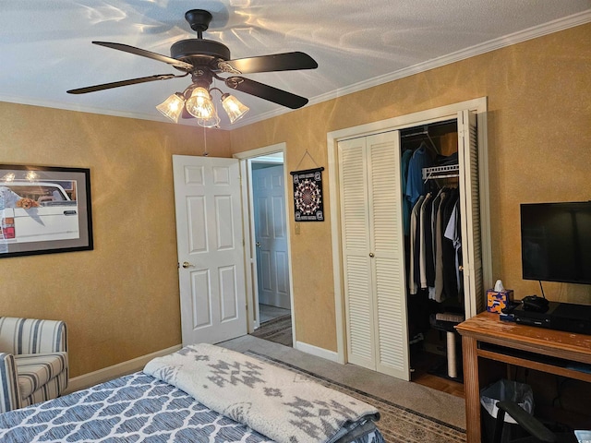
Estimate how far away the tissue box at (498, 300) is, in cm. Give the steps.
Edge pixels: (486, 300), (513, 300)
Real size ≈ 16.9 cm
Size in pixels = 513 − 486 = 27 px
Focal length ≈ 390 px
Distance = focal length × real size / size in pixels = 390 × 16.9 / 27 = 244.1 cm
